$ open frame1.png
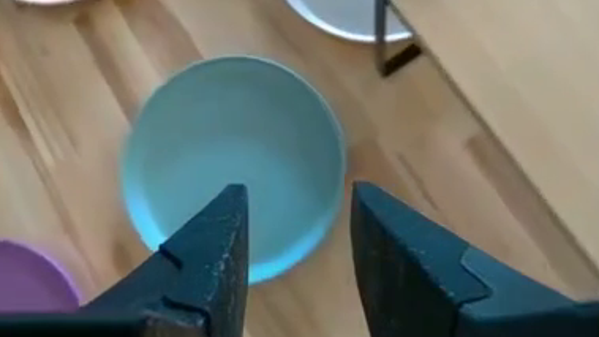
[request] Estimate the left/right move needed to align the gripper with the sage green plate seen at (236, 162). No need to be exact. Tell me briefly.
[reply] Roughly 3 cm to the left.
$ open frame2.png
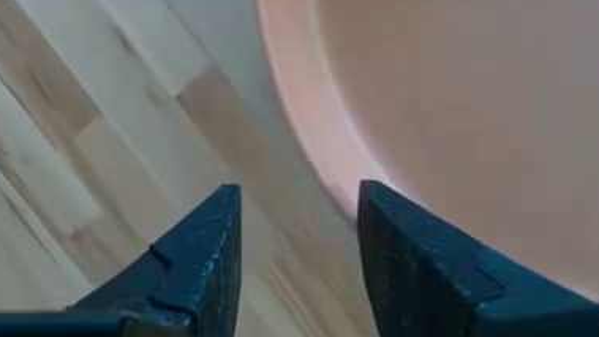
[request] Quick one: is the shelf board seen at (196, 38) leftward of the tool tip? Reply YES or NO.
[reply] YES
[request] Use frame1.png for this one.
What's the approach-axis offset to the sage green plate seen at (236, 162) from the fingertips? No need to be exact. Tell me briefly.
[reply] The sage green plate seen at (236, 162): 30 cm.
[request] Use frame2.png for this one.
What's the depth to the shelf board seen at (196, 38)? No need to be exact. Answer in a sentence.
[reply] It's 30 cm away.
